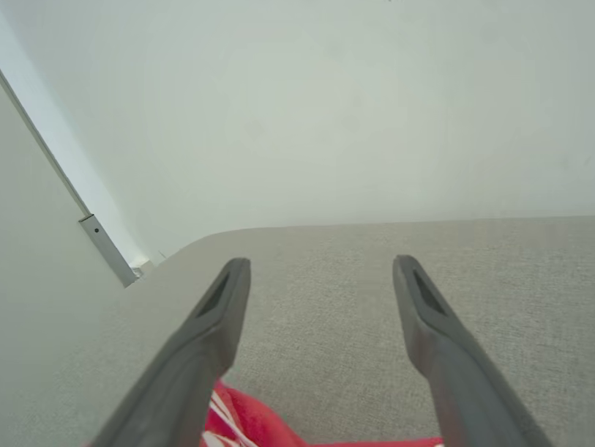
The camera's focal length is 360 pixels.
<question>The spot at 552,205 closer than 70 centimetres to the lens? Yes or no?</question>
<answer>Yes.</answer>
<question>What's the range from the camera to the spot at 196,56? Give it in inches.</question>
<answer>28.0 inches.</answer>
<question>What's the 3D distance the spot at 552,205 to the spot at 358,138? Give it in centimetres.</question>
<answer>30.4 centimetres.</answer>
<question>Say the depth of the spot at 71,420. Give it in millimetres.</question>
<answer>312 millimetres.</answer>
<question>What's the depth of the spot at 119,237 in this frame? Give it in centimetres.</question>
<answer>114.8 centimetres.</answer>
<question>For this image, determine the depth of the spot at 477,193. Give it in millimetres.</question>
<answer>518 millimetres.</answer>
